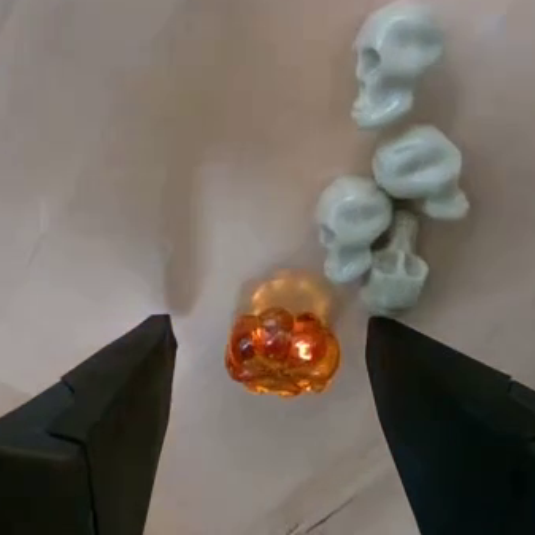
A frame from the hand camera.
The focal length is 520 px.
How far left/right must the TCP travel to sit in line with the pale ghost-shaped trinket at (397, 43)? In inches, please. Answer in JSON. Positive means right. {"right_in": 0.6}
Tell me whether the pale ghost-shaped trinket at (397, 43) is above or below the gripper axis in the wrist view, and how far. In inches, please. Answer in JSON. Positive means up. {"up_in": 2.3}
